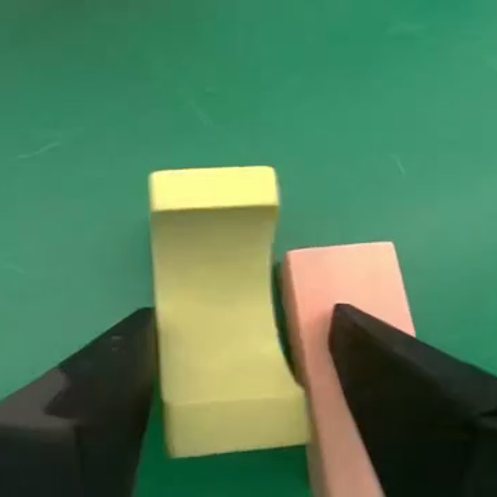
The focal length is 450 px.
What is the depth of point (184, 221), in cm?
10.2
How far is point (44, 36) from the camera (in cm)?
13.3
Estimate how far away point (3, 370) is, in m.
0.111
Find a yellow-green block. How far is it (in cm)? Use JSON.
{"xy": [232, 398], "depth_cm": 9.3}
